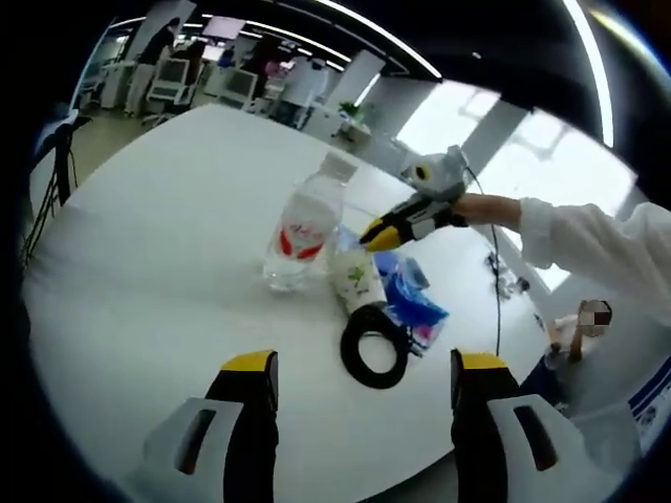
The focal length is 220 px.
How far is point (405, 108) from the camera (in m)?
4.010
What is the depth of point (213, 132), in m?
0.464
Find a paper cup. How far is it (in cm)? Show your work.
Pixel: (354, 277)
Edges: (348, 250), (363, 304)
Size in pixels = sqrt((363 - 348)^2 + (304 - 250)^2) = 56 px
Actual size ≈ 7.6 cm
Distance = focal length * actual size / size in pixels = 220 * 7.6 / 56 = 29.9 cm
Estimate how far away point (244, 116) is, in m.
0.691
